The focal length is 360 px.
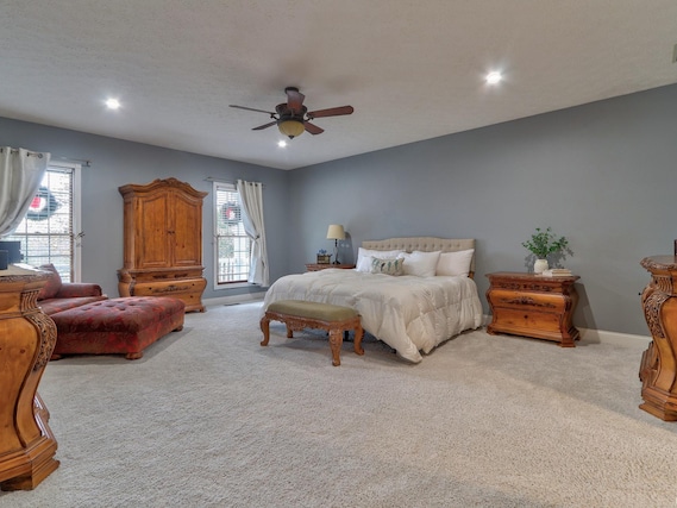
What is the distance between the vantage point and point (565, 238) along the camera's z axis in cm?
444

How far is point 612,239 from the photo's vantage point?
415 cm

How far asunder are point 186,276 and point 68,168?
2.22 meters

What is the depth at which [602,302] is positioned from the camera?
4205 millimetres

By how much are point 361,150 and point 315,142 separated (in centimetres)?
97

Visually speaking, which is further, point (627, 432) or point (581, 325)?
point (581, 325)

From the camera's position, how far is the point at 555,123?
448 cm

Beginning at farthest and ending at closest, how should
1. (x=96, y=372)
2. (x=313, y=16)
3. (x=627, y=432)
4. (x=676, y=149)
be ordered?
(x=676, y=149)
(x=96, y=372)
(x=313, y=16)
(x=627, y=432)

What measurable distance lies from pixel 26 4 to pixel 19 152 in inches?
112

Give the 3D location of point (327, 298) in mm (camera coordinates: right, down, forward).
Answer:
(-124, 477, 3881)

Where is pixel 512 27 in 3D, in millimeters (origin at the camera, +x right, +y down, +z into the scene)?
(1276, -1670, 2696)

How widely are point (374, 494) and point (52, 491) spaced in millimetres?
1410

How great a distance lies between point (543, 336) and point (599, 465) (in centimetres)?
251

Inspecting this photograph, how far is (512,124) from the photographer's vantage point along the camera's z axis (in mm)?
4814

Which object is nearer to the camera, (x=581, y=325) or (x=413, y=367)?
(x=413, y=367)

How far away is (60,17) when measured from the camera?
2434 mm

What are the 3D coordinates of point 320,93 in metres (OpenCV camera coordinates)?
(-0.19, -1.69, 3.75)

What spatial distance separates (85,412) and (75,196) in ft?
12.7

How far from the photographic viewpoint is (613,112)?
13.5ft

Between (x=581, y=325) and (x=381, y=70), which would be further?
(x=581, y=325)

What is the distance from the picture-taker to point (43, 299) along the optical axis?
13.2 feet

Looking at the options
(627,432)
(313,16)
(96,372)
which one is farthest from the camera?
(96,372)

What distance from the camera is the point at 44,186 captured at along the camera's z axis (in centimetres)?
472
